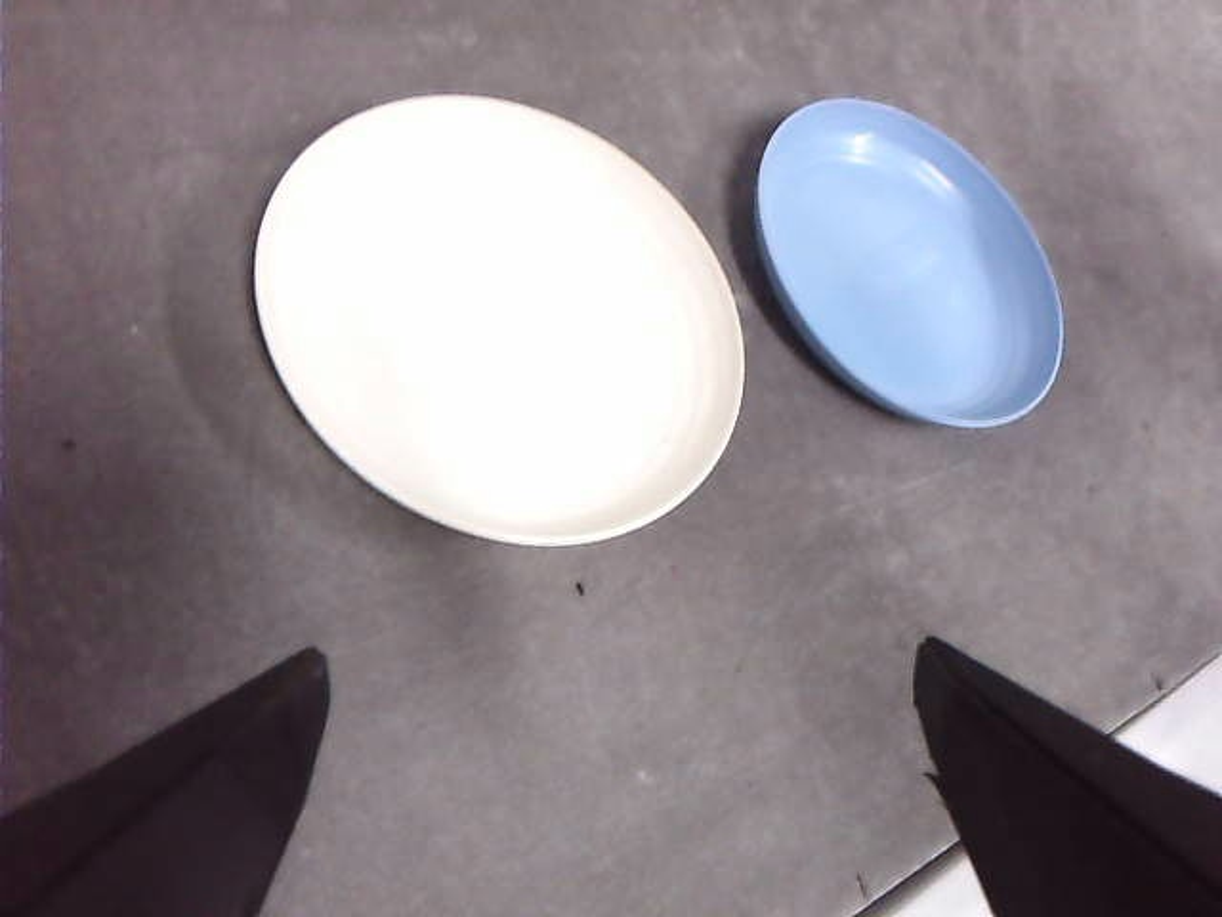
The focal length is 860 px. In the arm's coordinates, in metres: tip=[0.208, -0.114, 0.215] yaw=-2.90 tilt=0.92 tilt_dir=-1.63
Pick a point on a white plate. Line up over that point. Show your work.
White plate: pixel (499, 316)
Where the gripper would land: (411, 824)
Offset right in the picture ≈ 0.011 m
Offset up in the picture ≈ 0.199 m
Picture right, in the arm's axes = (cos(yaw), sin(yaw)) = (cos(-2.90), sin(-2.90)) = (-0.971, -0.239)
Picture up, in the arm's axes = (-sin(yaw), cos(yaw)) = (0.239, -0.971)
Move = offset right × picture right + offset up × picture up = 0.011 × (-0.971, -0.239) + 0.199 × (0.239, -0.971) = (0.037, -0.196) m
Target = tip + move = (0.208, -0.114) + (0.037, -0.196) = (0.245, -0.310) m
Length of the move = √(0.037² + (-0.196)²) = 0.199 m
Already lined up (within 0.02 m)? 0.199 ≥ 0.02, so no
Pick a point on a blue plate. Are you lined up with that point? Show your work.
Blue plate: pixel (909, 258)
Where the gripper would land: (411, 824)
Offset right in the picture ≈ 0.242 m
Offset up in the picture ≈ 0.307 m
Picture right, in the arm's axes = (cos(yaw), sin(yaw)) = (cos(-2.90), sin(-2.90)) = (-0.971, -0.239)
Picture up, in the arm's axes = (-sin(yaw), cos(yaw)) = (0.239, -0.971)
Move = offset right × picture right + offset up × picture up = 0.242 × (-0.971, -0.239) + 0.307 × (0.239, -0.971) = (-0.162, -0.356) m
Target = tip + move = (0.208, -0.114) + (-0.162, -0.356) = (0.046, -0.470) m
Length of the move = √((-0.162)² + (-0.356)²) = 0.391 m
Lined up (within 0.02 m)? 0.391 ≥ 0.02, so no
